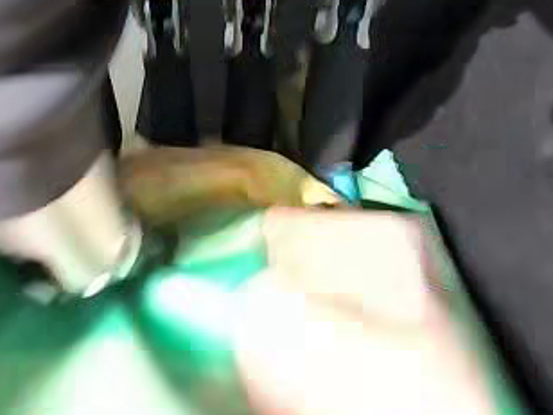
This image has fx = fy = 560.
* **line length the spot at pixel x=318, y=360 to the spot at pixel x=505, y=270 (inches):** 1.9
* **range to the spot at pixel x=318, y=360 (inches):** 4.2
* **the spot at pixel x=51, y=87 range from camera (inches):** 2.3
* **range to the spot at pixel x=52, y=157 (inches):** 2.7
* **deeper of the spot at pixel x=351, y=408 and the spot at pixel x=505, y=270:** spot at pixel x=505, y=270
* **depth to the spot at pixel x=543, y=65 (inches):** 5.7
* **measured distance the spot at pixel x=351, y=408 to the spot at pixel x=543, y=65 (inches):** 3.6
